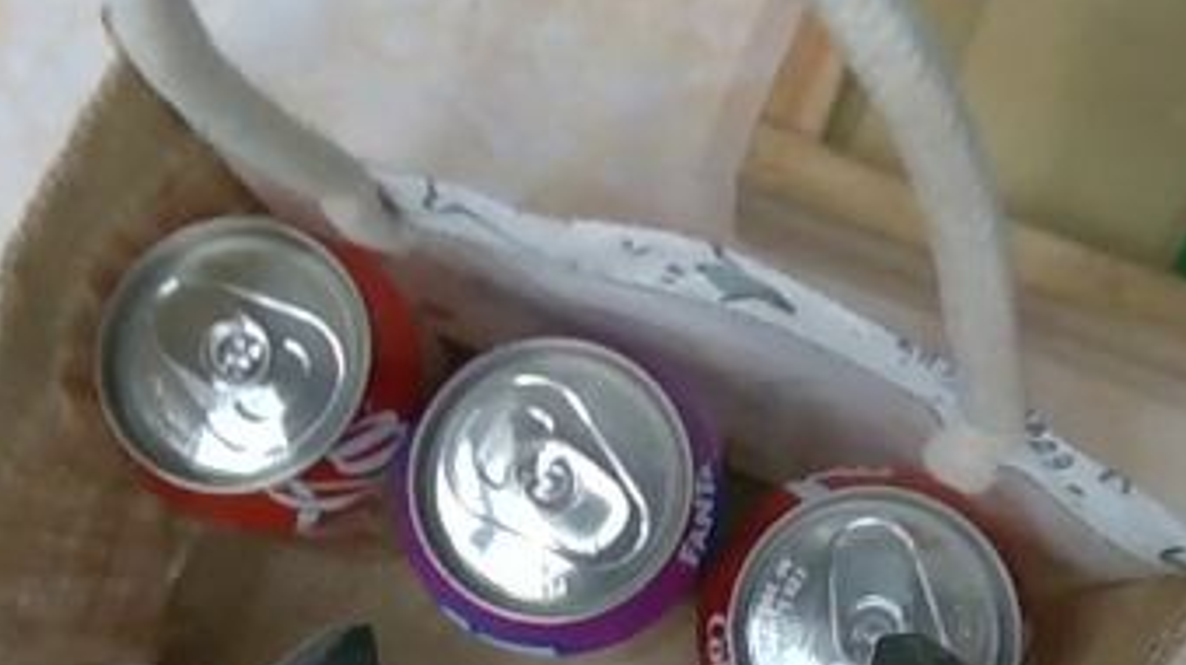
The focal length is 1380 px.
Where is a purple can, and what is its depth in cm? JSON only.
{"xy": [565, 474], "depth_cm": 25.9}
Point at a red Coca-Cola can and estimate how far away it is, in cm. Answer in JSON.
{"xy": [260, 351], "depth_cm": 26.3}
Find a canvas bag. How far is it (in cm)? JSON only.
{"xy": [26, 558], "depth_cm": 26.3}
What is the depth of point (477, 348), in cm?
31.1
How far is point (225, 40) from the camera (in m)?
0.398
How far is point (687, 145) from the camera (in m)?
0.388
